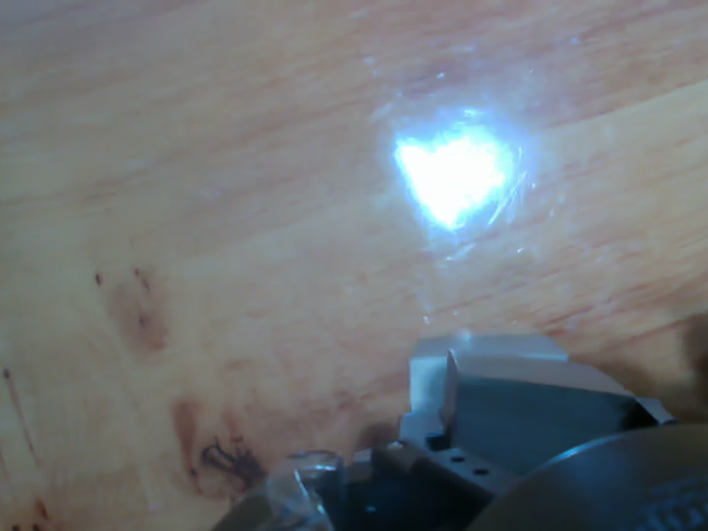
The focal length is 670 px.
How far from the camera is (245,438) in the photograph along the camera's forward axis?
0.32 metres

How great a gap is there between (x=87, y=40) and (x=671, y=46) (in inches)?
10.86

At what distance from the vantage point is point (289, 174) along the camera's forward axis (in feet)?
1.05

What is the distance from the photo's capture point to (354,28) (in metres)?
0.32

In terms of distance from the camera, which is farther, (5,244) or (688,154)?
(5,244)

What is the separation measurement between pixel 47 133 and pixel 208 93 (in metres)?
0.08

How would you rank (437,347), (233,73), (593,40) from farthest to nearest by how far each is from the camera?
(233,73)
(593,40)
(437,347)

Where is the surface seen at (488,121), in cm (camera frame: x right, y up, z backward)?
(6.3, 6.7, -30.7)

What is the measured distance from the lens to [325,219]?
1.046 ft

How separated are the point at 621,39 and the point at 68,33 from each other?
26.3 cm

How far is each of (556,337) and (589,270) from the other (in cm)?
3.4

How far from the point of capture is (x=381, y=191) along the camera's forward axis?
315 millimetres

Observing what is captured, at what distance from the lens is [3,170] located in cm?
34.3

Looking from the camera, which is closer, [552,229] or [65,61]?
[552,229]

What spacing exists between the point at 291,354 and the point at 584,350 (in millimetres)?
137

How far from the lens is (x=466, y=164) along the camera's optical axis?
30.9 cm

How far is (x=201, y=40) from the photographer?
0.33 metres

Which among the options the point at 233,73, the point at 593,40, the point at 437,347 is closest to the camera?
the point at 437,347

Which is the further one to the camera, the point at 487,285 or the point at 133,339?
the point at 133,339

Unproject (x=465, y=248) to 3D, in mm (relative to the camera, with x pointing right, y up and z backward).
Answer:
(52, 8, -308)

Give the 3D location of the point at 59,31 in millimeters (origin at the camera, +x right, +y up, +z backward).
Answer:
(-142, 114, -340)

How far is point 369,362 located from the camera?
1.034 ft

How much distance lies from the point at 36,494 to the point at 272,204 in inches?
7.19
